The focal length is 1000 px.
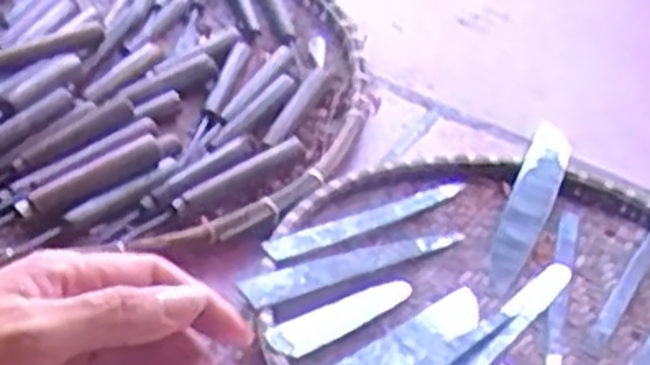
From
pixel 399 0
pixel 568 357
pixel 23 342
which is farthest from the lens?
pixel 399 0

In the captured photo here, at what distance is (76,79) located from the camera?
0.77 meters

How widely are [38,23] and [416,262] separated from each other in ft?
1.30

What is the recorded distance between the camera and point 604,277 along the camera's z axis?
728mm

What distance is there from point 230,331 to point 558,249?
0.43 metres

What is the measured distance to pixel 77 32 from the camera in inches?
32.43

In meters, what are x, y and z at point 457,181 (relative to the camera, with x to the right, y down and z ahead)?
(0.101, -0.001, 0.775)

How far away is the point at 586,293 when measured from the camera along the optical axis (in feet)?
2.33

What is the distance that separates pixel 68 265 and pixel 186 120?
454 mm

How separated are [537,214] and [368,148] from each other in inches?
5.35

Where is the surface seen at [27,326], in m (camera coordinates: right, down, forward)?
(-0.095, 0.046, 0.310)

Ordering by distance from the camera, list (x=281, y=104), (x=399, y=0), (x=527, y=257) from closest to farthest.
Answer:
(x=527, y=257) → (x=281, y=104) → (x=399, y=0)

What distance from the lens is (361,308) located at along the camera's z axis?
683 millimetres

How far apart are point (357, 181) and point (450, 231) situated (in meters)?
0.08

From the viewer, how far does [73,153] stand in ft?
2.35

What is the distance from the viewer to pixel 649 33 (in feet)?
2.90

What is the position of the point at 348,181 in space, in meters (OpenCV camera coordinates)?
(0.017, -0.001, 0.745)

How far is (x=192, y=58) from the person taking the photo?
2.719 feet

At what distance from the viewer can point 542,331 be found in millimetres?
679

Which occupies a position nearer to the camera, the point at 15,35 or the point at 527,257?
the point at 527,257

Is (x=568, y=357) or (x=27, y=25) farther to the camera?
(x=27, y=25)

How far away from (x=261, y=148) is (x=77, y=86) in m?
0.15
